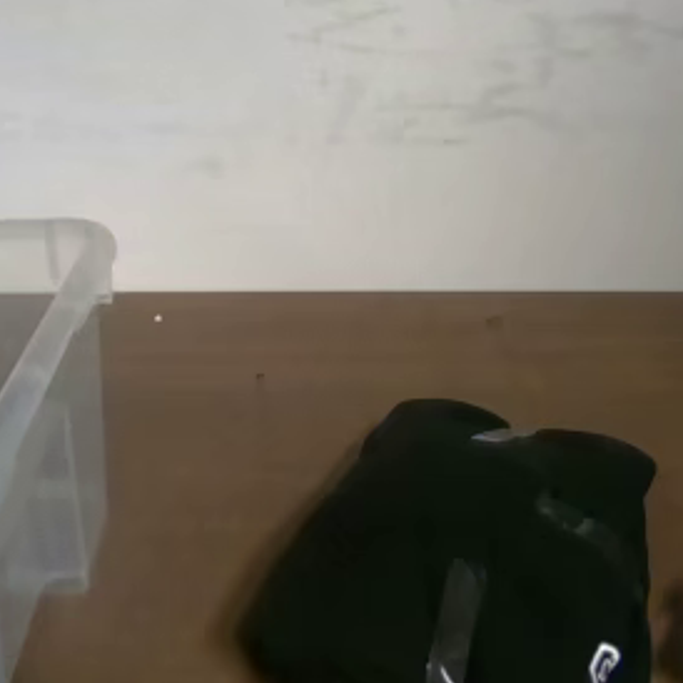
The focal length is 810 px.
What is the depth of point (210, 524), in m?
0.39
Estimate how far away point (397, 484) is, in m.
0.33
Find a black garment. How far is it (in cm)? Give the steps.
Location: (519, 504)
Endpoints: (307, 519), (649, 636)
Span in the image = √((649 − 307)² + (636 − 519)²) = 361 px
Real span ≈ 13.1 cm
Depth = focal length × real span ÷ span in the image = 810 × 13.1 ÷ 361 = 29.4 cm
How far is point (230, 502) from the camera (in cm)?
40.6
